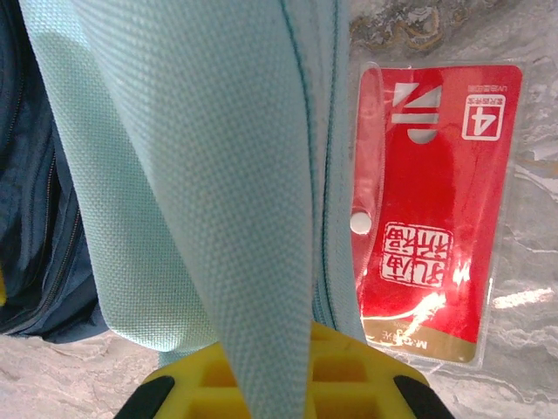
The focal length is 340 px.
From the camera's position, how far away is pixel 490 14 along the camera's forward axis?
16.8cm

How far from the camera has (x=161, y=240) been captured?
0.089m

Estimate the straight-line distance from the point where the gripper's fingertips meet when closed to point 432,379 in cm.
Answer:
16.4

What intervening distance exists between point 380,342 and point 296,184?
186 mm

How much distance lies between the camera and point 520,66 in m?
0.167

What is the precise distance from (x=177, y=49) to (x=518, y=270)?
0.203m

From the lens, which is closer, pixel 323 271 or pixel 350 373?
pixel 350 373

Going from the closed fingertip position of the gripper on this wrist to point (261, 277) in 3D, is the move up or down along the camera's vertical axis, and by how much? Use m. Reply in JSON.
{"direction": "up", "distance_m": 0.024}

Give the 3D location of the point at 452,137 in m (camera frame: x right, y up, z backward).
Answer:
(0.090, 0.038, -0.177)

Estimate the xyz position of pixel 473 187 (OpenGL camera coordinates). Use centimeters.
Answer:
(10.1, 1.2, -17.7)

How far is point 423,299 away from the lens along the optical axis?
19.6 cm

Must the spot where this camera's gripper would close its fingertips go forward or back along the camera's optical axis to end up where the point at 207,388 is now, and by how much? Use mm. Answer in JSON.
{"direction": "back", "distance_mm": 33}

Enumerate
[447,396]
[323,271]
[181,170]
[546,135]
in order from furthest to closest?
1. [447,396]
2. [546,135]
3. [323,271]
4. [181,170]

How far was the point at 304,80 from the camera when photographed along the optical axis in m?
0.063

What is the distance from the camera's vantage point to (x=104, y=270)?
0.290 ft

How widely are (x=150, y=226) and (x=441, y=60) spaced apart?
0.560 ft

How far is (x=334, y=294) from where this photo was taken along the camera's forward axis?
0.304ft

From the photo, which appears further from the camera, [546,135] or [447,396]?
[447,396]

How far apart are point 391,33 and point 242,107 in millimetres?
166

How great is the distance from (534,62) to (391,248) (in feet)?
0.382

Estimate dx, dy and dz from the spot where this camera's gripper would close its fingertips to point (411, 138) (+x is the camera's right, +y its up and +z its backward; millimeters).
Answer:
(71, 74, -92)

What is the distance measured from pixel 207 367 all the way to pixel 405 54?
0.184m

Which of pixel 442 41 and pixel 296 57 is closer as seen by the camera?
pixel 296 57

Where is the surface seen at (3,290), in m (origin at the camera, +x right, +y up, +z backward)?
(-0.161, -0.047, -0.196)

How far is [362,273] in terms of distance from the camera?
0.673 ft

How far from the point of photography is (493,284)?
0.189 meters

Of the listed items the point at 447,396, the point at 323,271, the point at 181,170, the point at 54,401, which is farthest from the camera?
the point at 54,401
